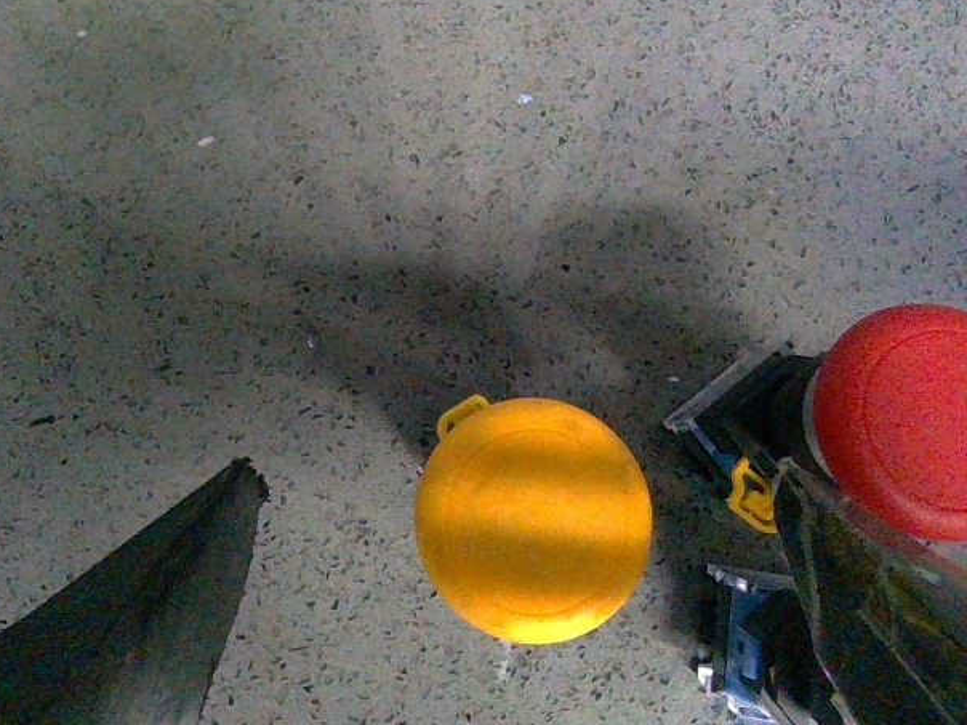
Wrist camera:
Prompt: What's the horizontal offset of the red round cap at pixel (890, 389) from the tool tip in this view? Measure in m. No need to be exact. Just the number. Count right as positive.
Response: +0.06

